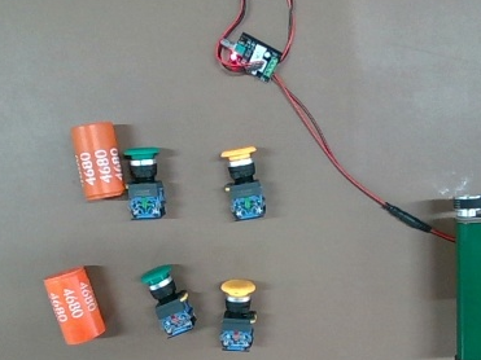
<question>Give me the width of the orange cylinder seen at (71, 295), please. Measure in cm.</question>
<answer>4.6cm.</answer>
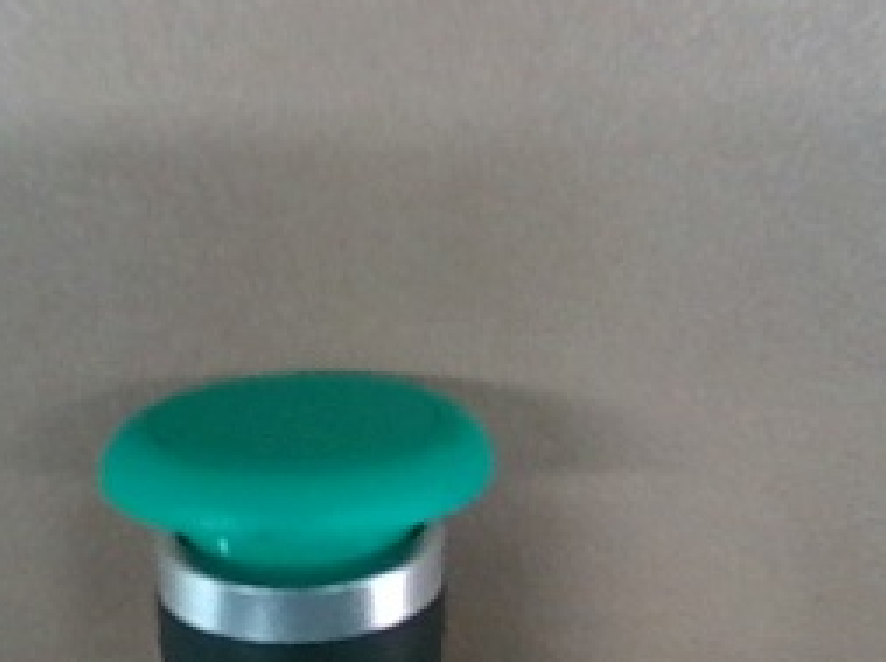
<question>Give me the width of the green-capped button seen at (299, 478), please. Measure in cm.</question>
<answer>3.7cm.</answer>
